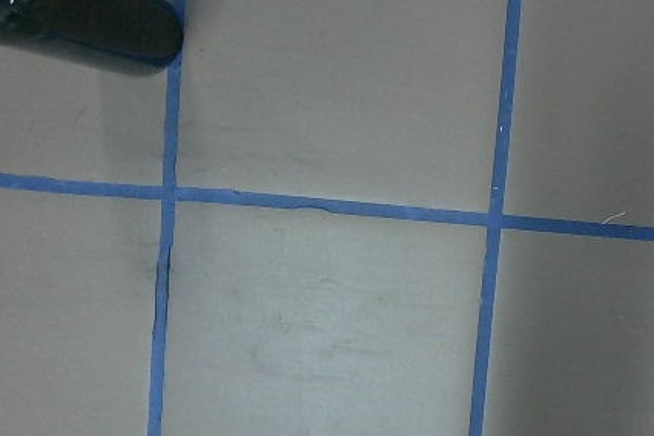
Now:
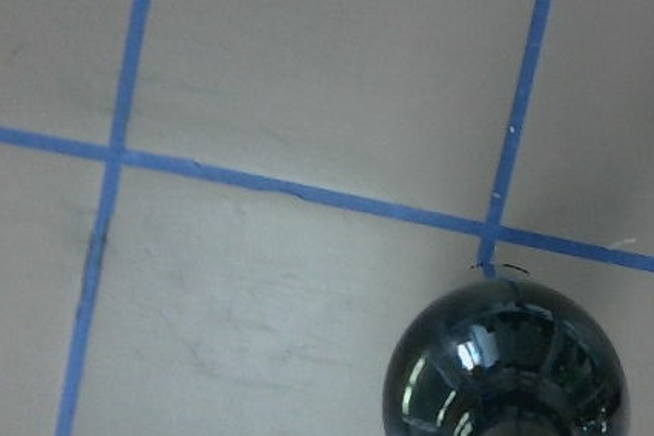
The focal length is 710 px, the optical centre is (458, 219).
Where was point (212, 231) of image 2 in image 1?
[257, 249]
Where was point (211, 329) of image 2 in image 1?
[265, 334]
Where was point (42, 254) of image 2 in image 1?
[119, 285]
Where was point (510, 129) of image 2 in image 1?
[499, 128]
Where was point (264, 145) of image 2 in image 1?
[292, 170]
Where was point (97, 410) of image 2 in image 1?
[178, 415]
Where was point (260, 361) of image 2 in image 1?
[310, 357]
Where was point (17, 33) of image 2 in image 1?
[79, 103]
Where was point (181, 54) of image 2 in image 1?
[214, 102]
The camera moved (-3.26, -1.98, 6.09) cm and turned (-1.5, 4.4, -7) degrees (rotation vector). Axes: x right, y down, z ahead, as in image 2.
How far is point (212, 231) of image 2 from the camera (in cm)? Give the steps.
Same point in image 1: (257, 249)
Lens distortion: small
With the camera's turn undone = (257, 249) rotated by (1.5, -4.4, 7) degrees = (196, 202)
Shift in y = 202 − 231 = -29 px
Pixels from centre = 202 − 219 = -17 px
Depth = (focal length × move down − pixels from centre × move ahead) ÷ shift = (710 × (-1.98) − (-17) × 6.09) ÷ (-29) = (-1405.8 − (-103.53)) ÷ (-29) = -1302.27 ÷ (-29) = 44.9 cm
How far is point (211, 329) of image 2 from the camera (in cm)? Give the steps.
Same point in image 1: (265, 334)
Lens distortion: small
With the camera's turn undone = (265, 334) rotated by (1.5, -4.4, 7) degrees = (194, 289)
Shift in y = 289 − 329 = -40 px
Pixels from centre = 289 − 219 = 70 px
Depth = (focal length × move down − pixels from centre × move ahead) ÷ shift = (710 × (-1.98) − 70 × 6.09) ÷ (-40) = (-1405.8 − 426.3) ÷ (-40) = -1832.1 ÷ (-40) = 45.8 cm
